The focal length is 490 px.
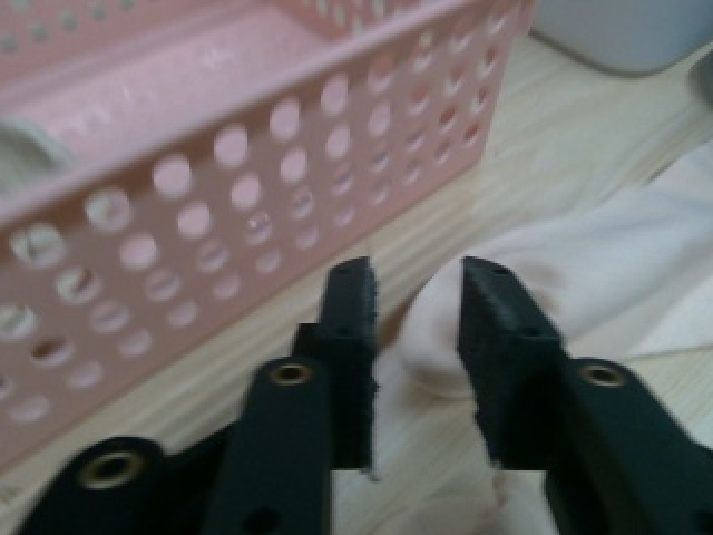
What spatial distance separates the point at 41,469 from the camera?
0.473 ft

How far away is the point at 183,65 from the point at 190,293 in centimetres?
17.0

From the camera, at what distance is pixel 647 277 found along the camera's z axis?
165 mm

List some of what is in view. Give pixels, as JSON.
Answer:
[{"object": "sock", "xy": [437, 335]}]

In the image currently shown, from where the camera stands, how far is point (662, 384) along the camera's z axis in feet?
0.481

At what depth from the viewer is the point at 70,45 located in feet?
0.829

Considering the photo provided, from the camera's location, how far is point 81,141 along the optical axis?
22.9cm

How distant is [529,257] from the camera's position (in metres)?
0.169

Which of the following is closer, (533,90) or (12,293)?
(12,293)

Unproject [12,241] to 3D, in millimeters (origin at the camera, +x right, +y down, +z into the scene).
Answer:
(-67, -5, 96)

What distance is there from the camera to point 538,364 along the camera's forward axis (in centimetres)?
7.2

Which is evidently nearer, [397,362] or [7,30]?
[397,362]

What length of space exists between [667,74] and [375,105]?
0.183 metres

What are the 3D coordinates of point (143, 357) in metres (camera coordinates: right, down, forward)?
(-0.064, 0.027, 0.147)

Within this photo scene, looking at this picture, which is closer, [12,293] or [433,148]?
[12,293]

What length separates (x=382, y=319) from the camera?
0.543ft

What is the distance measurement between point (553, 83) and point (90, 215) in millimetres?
214

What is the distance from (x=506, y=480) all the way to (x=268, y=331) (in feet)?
0.287
